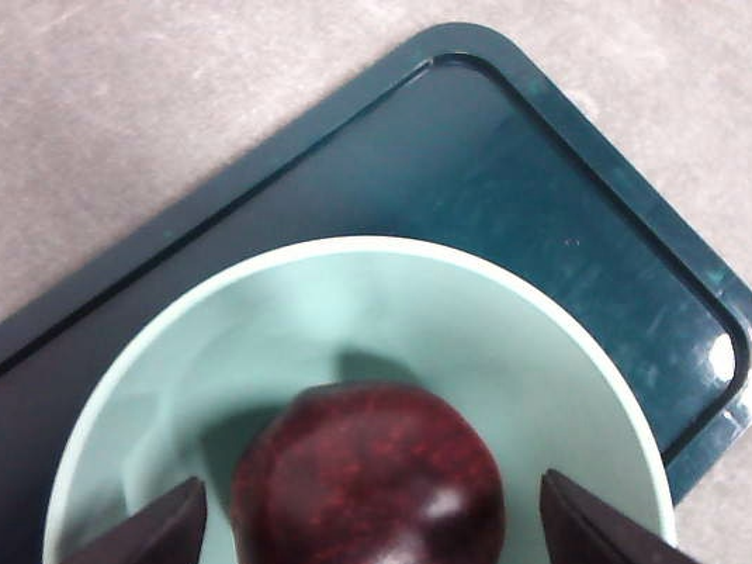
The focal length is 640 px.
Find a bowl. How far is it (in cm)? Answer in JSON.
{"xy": [578, 381], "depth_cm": 14.3}
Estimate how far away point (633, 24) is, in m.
0.238
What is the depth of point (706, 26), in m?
0.242
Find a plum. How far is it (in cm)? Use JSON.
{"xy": [368, 515], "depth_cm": 11.9}
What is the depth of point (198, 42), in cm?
21.4
